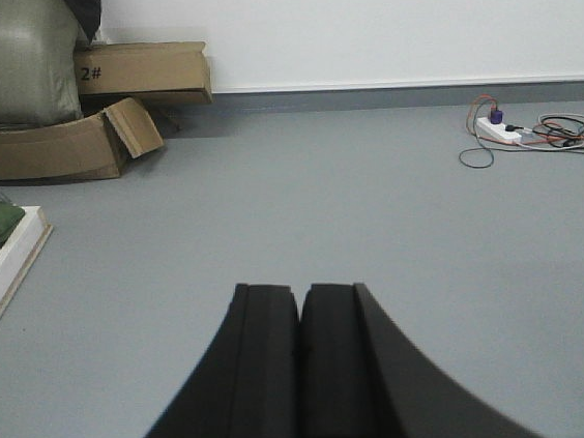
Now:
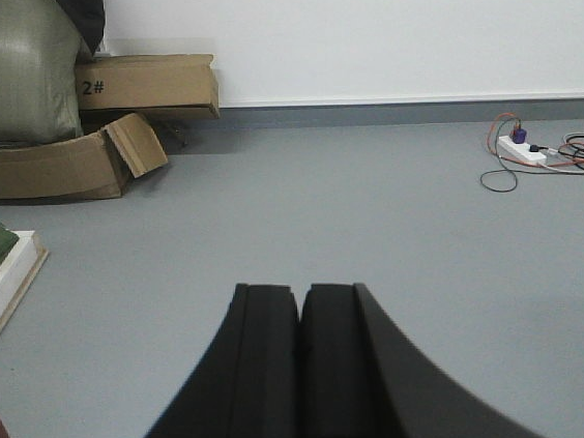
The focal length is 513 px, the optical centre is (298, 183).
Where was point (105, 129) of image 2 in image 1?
[103, 112]
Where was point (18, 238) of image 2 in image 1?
[24, 213]
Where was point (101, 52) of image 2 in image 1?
[98, 40]
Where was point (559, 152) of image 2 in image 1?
[534, 131]
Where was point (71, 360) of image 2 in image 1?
[80, 320]
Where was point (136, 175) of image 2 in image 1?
[133, 156]
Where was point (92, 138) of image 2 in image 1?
[92, 120]
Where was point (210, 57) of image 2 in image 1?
[202, 44]
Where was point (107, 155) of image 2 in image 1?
[106, 137]
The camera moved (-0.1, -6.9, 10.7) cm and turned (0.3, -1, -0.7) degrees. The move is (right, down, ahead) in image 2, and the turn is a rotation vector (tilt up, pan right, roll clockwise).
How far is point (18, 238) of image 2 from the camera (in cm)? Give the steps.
In image 1: (24, 213)
Lens distortion: small
With the camera's turn undone = (24, 213) rotated by (-0.3, 1, 0.7) degrees = (35, 212)
Shift in y = 212 − 238 = -26 px
Pixels from centre = 212 − 183 = 29 px
Depth = (focal length × move down − pixels from centre × move ahead) ÷ shift = (513 × (-6.9) − 29 × 10.7) ÷ (-26) = (-3539.7 − 310.3) ÷ (-26) = -3850 ÷ (-26) = 148.1 cm
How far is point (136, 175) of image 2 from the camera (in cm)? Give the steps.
In image 1: (133, 156)
Lens distortion: small
With the camera's turn undone = (133, 156) rotated by (-0.3, 1, 0.7) degrees = (143, 157)
Shift in y = 157 − 175 = -18 px
Pixels from centre = 157 − 183 = -26 px
Depth = (focal length × move down − pixels from centre × move ahead) ÷ shift = (513 × (-6.9) − (-26) × 10.7) ÷ (-18) = (-3539.7 − (-278.2)) ÷ (-18) = -3261.5 ÷ (-18) = 181.2 cm
